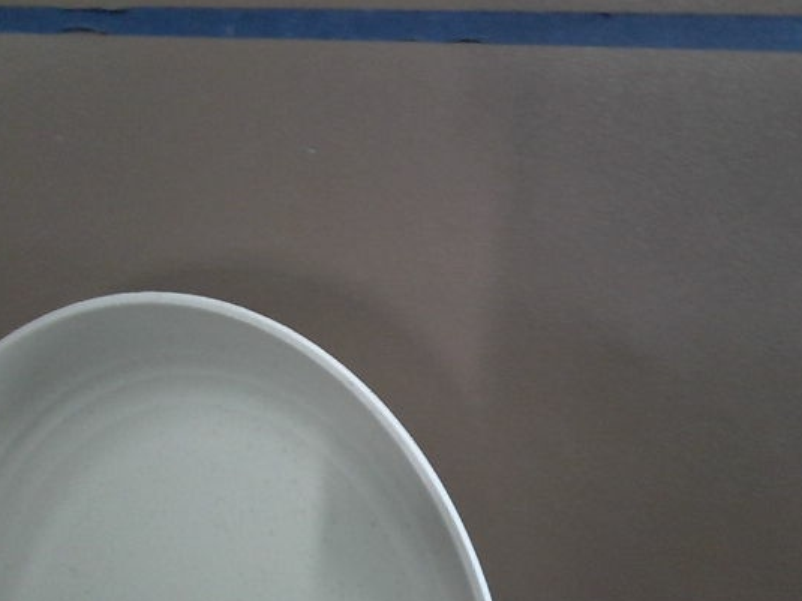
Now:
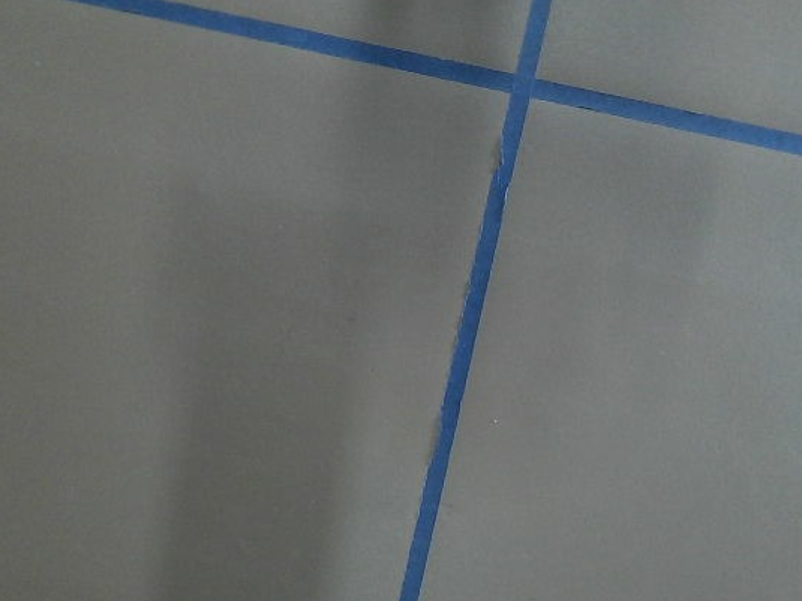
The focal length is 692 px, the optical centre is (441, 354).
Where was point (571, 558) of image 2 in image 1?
out of view
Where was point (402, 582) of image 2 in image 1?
out of view
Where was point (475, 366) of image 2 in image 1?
out of view
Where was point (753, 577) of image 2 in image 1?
out of view
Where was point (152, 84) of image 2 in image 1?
[441, 145]
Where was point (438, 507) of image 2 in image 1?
out of view
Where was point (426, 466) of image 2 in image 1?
out of view
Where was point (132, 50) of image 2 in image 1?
[402, 91]
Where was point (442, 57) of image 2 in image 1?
out of view
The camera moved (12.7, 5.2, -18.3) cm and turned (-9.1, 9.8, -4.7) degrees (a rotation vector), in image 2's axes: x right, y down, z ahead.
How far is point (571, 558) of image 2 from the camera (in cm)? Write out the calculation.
Same point in image 1: out of view, so can't triangulate
Depth ~ 38.2 cm
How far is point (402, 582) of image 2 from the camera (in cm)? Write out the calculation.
Same point in image 1: out of view, so can't triangulate
Depth ~ 38.5 cm
